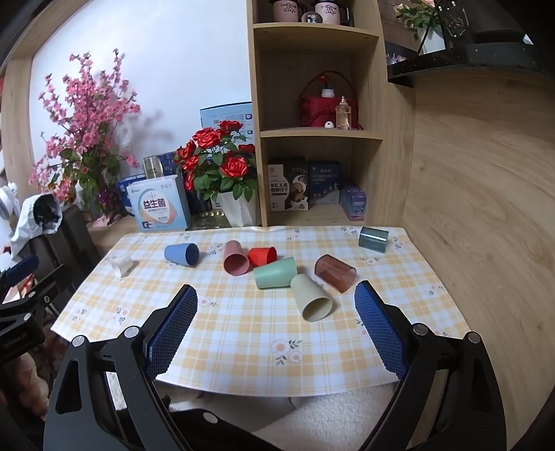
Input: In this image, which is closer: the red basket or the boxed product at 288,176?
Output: the red basket
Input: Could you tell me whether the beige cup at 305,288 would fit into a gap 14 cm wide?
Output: yes
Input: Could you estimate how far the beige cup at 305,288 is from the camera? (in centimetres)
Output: about 45.2 cm
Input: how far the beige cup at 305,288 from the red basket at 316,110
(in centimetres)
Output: about 68.1 cm
